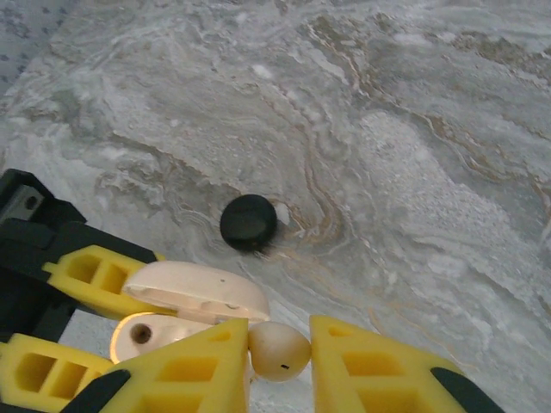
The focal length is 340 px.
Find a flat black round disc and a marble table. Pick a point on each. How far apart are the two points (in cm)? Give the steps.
Flat black round disc: at (248, 222), depth ≈ 27.3 cm
Marble table: at (413, 172), depth ≈ 27.1 cm
Gap in the image plane ≈ 13.9 cm
Depth gap = 27.3 − 27.1 = 0.2 cm
Straight-line distance = √(gap in the image plane² + depth gap²) = √(13.9² + 0.2²) = 13.9 cm
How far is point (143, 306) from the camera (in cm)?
13.1
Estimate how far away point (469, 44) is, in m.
0.309
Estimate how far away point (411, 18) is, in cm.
34.3
